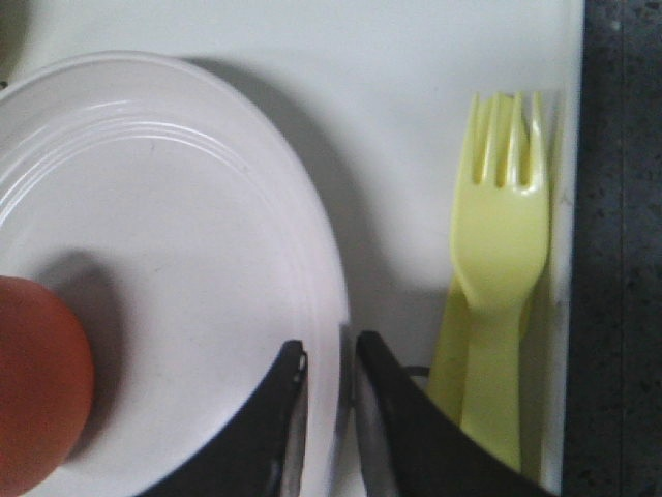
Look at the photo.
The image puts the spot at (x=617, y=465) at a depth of 13.1 centimeters.
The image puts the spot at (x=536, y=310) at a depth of 13.4 centimeters.
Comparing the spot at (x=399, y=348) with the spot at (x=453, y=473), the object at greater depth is the spot at (x=399, y=348).
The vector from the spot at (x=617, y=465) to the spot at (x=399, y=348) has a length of 6.2 centimeters.
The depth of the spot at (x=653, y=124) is 14.1 centimeters.
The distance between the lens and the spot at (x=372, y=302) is 15.6 centimeters.
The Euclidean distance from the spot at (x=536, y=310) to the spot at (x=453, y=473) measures 8.1 centimeters.
